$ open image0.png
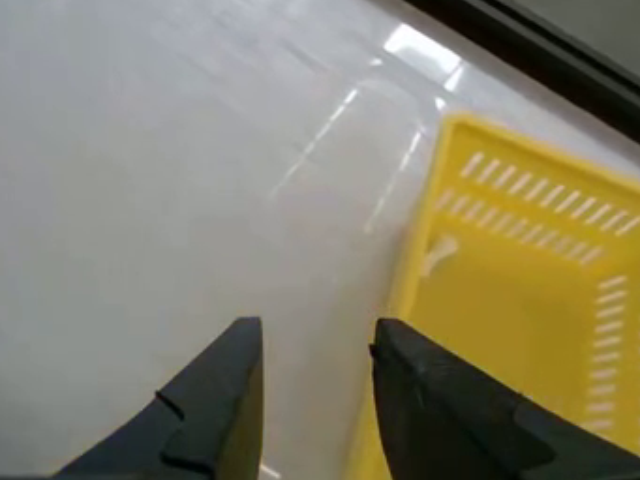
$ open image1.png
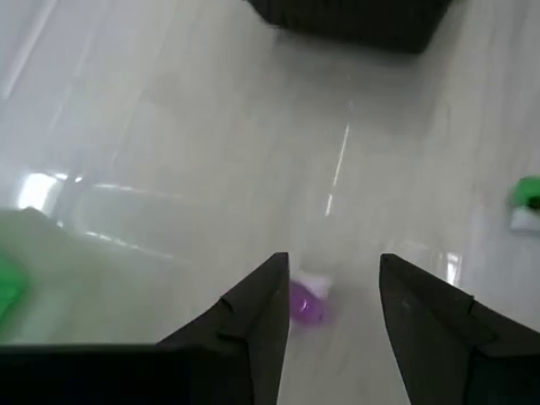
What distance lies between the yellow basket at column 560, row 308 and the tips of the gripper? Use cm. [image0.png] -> The gap is 19.6 centimeters.
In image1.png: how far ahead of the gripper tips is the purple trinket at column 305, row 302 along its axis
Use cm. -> 3.2 centimeters from the fingertips.
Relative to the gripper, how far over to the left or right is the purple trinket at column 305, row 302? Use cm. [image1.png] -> 0.9 centimeters to the left, approximately.
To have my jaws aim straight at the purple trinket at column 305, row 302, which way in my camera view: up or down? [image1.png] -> That's a move down.
